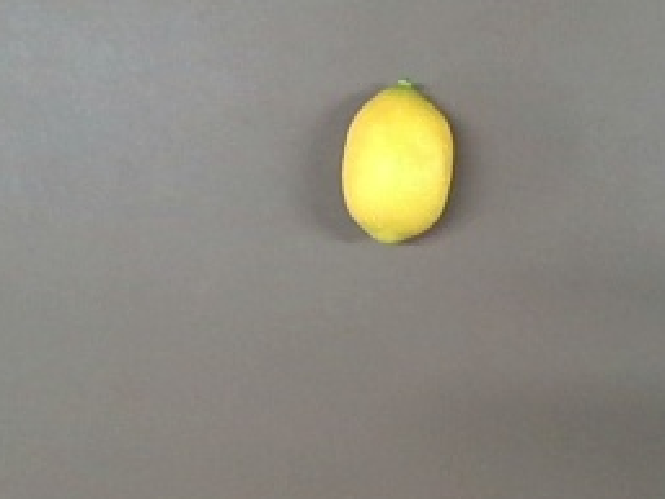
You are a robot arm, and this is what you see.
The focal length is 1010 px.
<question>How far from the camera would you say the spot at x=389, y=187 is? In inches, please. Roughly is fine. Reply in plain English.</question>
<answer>Around 22 inches.</answer>
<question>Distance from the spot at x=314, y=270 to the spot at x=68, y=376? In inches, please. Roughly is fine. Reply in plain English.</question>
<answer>Roughly 7 inches in a straight line.</answer>
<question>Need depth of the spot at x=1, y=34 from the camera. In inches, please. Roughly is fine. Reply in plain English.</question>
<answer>It's about 24 inches away.</answer>
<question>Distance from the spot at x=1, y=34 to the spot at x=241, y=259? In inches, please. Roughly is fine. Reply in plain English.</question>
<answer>About 8 inches.</answer>
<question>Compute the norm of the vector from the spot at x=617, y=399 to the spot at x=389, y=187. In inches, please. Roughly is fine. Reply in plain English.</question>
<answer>Close to 8 inches.</answer>
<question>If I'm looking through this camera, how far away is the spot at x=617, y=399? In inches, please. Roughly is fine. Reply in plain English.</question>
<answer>24 inches.</answer>
